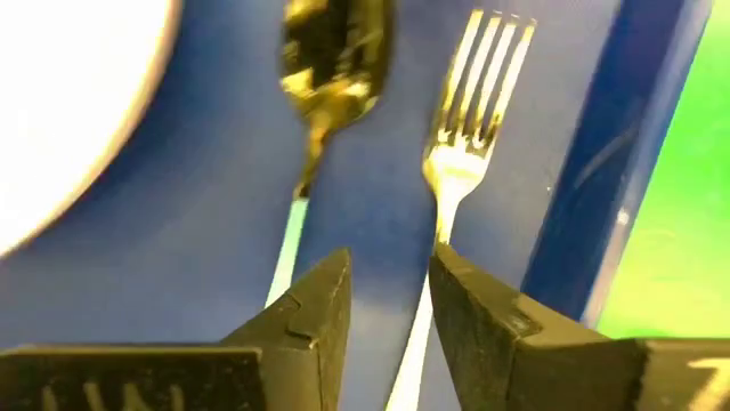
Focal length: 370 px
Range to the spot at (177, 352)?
3.5 cm.
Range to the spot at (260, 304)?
13.9 cm.
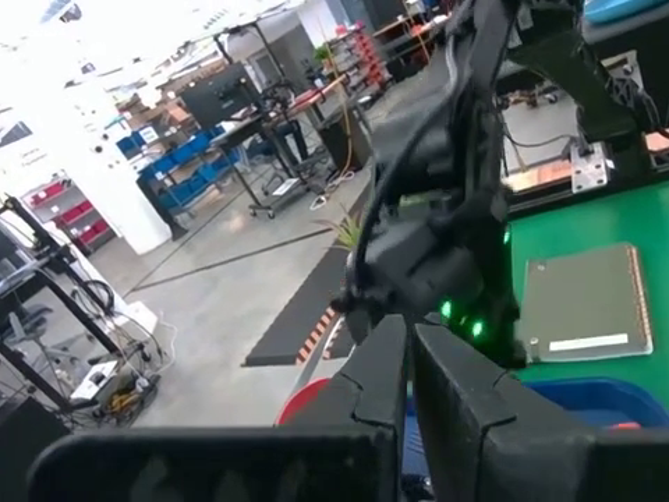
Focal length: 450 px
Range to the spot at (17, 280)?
311.9 cm.
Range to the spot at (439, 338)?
8.7 cm.
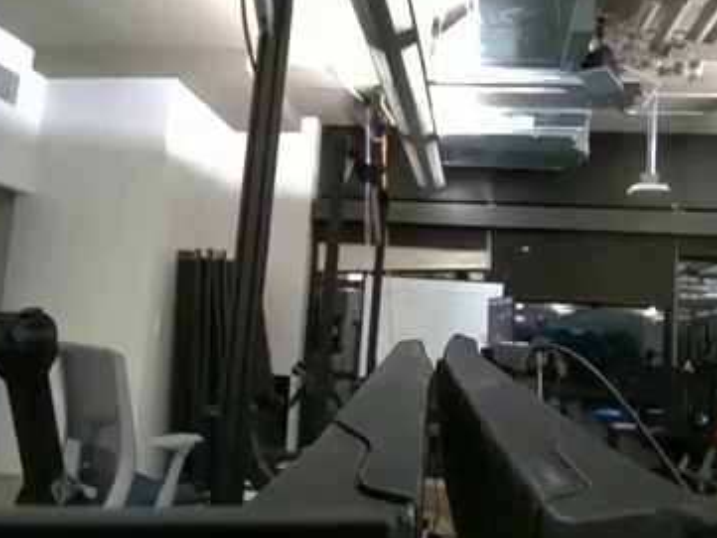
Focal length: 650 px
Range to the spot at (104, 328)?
379.1 cm.
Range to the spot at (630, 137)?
425.5 cm.
